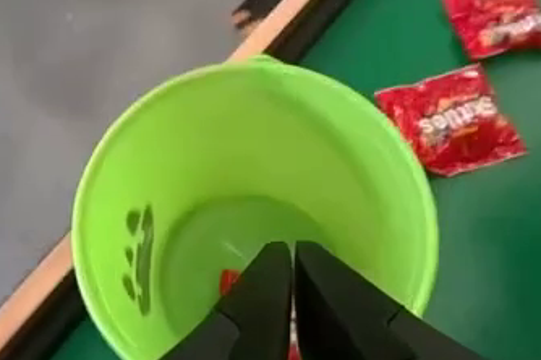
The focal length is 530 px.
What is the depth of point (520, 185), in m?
0.340
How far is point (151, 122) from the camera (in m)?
0.240
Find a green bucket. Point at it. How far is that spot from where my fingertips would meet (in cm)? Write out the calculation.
Where the fingertips would meet: at (297, 268), depth ~ 11.0 cm
Green bucket: at (253, 156), depth ~ 29.5 cm
Ahead = object depth - fingertip depth = 29.5 - 11.0 = 18.5 cm
Right of the fingertips ~ -0.7 cm
Down from the fingertips ~ -3.0 cm
Straight-line distance = sqrt(ahead**2 + right**2 + down**2) = sqrt(18.5**2 + (-0.7)**2 + (-3.0)**2) = 18.8 cm
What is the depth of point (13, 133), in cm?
134.1
